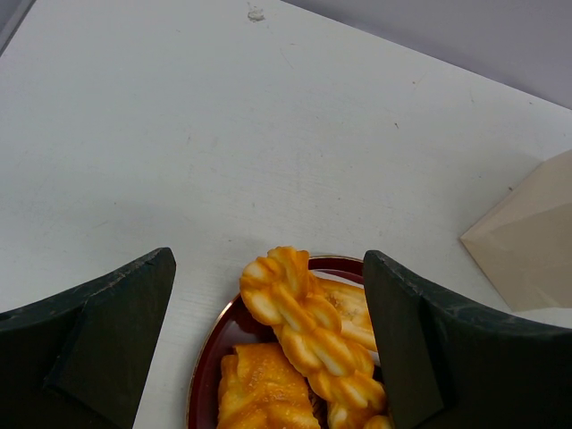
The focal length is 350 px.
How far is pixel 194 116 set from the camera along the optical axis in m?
0.44

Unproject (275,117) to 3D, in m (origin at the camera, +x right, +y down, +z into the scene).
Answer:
(-0.005, -0.135, 0.472)

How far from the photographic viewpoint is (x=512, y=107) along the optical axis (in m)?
0.61

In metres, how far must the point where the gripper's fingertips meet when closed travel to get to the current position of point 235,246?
0.25

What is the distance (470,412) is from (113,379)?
88 millimetres

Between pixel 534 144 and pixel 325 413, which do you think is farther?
pixel 534 144

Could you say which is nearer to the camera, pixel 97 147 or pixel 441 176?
pixel 97 147

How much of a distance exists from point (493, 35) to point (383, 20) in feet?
0.59

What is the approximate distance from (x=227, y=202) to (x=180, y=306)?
127mm

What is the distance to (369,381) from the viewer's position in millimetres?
332

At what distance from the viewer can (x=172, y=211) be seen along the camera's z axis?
39.1 centimetres

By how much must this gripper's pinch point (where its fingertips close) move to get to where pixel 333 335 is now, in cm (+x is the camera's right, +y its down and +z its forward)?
(5.5, 9.1, 17.2)

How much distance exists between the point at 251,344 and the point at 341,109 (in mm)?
347

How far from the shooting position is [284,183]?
44.0 centimetres

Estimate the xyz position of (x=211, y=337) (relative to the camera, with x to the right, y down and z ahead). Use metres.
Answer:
(-0.064, 0.113, 0.331)

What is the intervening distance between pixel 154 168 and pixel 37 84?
0.549ft

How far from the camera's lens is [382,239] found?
1.474 ft

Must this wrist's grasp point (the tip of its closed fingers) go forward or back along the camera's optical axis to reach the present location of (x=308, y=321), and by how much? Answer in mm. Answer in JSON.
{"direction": "forward", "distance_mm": 166}

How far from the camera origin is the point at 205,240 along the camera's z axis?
38.9 centimetres

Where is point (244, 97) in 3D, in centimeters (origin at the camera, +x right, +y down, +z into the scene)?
(-4.7, -16.1, 46.9)

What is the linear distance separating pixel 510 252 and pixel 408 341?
16.30 inches

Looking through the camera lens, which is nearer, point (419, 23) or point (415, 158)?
point (415, 158)

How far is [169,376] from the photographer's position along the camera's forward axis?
33.3 cm

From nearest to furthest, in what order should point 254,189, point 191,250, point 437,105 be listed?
point 191,250, point 254,189, point 437,105

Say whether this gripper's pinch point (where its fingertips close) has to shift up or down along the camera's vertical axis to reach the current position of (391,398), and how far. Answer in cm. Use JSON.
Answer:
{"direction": "down", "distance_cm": 4.2}

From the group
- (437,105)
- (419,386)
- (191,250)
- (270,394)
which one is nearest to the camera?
(419,386)

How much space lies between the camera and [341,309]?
1.169ft
